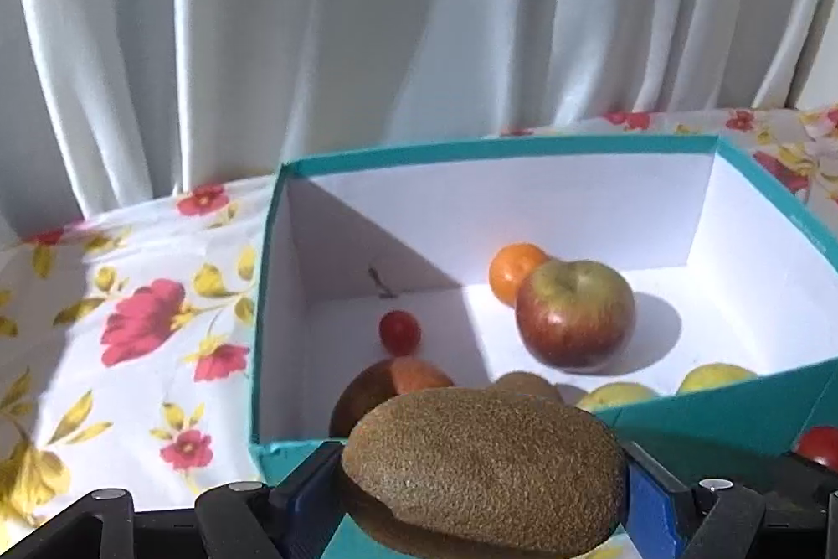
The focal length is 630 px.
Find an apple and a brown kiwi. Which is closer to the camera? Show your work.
Apple: pixel (573, 314), depth ≈ 33.3 cm
Brown kiwi: pixel (485, 476), depth ≈ 11.5 cm
Comparison: 11.5 < 33.3
Closer: brown kiwi
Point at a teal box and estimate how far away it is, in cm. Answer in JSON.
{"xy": [769, 412], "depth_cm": 23.9}
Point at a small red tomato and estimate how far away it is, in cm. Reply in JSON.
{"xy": [400, 331], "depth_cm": 37.4}
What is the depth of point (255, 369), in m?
0.225
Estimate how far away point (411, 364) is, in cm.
29.6
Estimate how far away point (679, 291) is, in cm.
43.5
